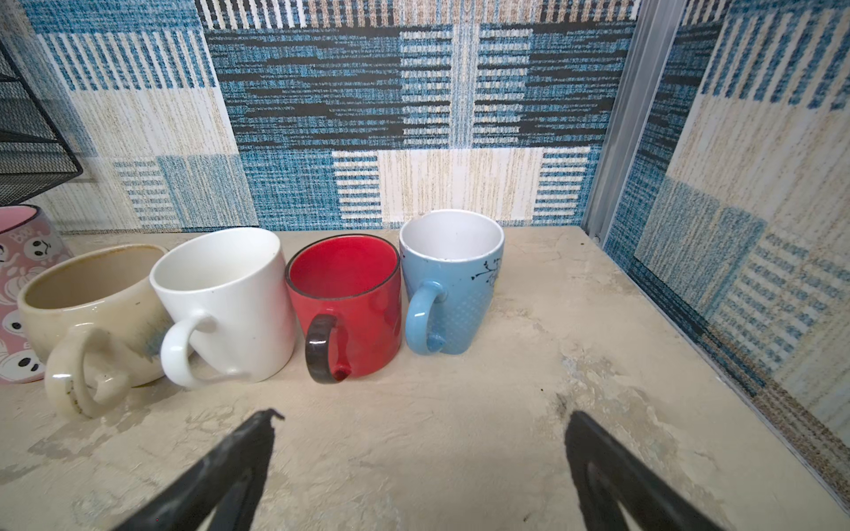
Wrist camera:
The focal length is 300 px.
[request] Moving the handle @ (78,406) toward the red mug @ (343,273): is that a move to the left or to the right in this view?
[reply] right
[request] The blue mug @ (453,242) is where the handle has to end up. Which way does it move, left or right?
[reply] right
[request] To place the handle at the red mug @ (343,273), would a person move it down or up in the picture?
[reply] up
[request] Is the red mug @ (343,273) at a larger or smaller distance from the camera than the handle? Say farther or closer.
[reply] farther
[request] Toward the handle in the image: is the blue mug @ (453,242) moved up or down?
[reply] down
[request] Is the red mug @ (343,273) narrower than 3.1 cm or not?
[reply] no
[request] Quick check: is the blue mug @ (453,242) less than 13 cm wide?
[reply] yes
